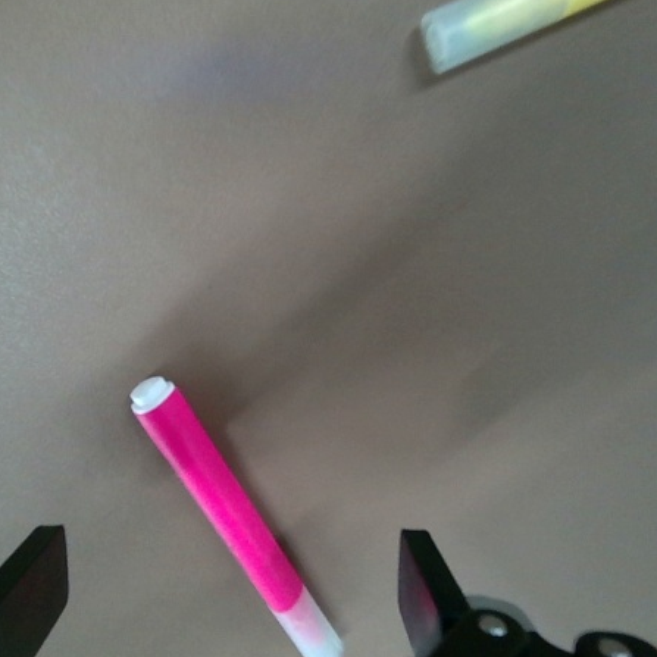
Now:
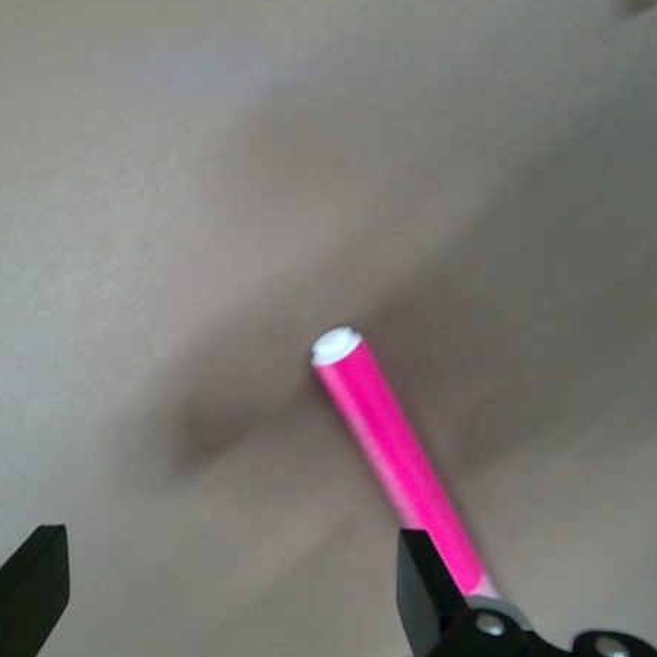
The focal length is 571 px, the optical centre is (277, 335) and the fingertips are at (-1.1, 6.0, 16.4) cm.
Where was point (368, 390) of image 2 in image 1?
[181, 435]
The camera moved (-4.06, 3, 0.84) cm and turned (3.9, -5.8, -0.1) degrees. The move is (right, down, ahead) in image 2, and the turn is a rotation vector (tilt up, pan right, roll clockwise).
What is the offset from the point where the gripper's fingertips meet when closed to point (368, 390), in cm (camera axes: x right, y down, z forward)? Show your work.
Match in image 1: (181, 435)
Lens distortion: small
Corrected for the turn = (181, 435) rotated by (-3.9, 5.8, 0.1) degrees = (239, 474)
Disparity in x = 239 - 368 = -129 px
Pixels from centre = 239 - 277 = -38 px
Depth = (focal length * move right - pixels from centre * move ahead) / disparity = (571 * (-4.06) - (-38) * 0.84) / (-129) = (-2318.26 - (-31.92)) / (-129) = -2286.34 / (-129) = 17.7 cm
Right of the camera = (x - centre x) * depth / focal length = (368 - 277) * 17.7 / 571 = 2.8 cm
Down from the camera = (y - centre y) * depth / focal length = (390 - 335) * 17.7 / 571 = 1.7 cm
Offset = (right, down, depth) - fingertips = (2.8, 1.7, 17.7) - (-1.1, 6.0, 16.4) = (3.9, -4.3, 1.3) cm
Is that point where the fingertips would close? no
